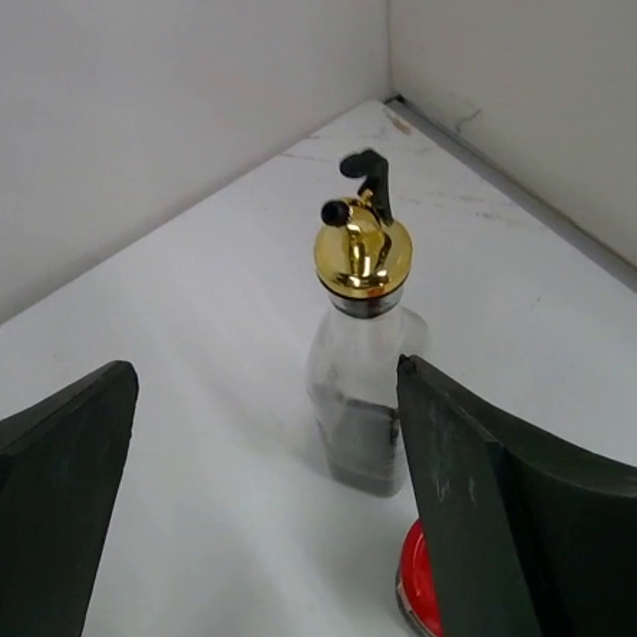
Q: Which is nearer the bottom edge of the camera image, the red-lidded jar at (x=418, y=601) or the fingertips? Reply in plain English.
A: The red-lidded jar at (x=418, y=601) is nearer the bottom of the camera image than the fingertips.
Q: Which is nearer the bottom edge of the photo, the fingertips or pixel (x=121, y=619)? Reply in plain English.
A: Pixel (x=121, y=619) is nearer the bottom of the photo than the fingertips.
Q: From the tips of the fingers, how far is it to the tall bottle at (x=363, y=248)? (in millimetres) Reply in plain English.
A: The straight-line distance between the gripper tips and the tall bottle at (x=363, y=248) is 63 mm.
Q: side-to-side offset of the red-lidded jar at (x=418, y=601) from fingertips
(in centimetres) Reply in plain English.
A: Centering the tool tip on the red-lidded jar at (x=418, y=601) calls for a sideways translation of 7 cm right.
